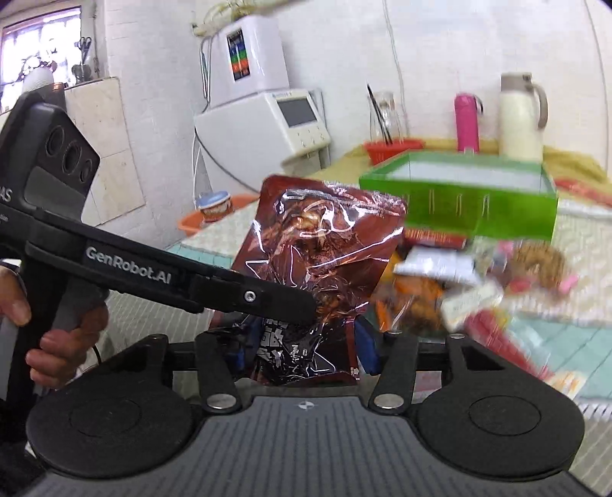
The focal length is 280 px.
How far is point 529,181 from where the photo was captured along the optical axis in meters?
0.385

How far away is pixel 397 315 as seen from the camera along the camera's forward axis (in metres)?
0.181

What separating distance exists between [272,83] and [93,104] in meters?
0.648

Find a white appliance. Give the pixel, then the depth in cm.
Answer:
(268,126), 80.4 cm

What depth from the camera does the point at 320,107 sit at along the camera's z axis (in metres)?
0.918

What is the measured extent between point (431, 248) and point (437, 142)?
0.635 metres

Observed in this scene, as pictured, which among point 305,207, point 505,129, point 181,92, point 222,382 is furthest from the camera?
point 181,92

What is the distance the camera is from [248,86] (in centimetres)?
79.9

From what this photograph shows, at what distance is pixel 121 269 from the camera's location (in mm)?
81

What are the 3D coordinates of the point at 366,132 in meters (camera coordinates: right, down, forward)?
(0.196, -0.387, 0.884)

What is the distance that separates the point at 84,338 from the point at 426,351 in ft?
0.504

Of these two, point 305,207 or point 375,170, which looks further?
point 375,170

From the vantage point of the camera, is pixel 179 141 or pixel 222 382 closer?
pixel 222 382

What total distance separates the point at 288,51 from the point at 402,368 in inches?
43.68

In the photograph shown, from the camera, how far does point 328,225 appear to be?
148mm

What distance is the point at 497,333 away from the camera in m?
0.160

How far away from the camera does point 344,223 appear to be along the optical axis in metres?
0.148

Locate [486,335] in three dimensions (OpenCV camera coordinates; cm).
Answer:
(12.4, 6.0, 16.2)
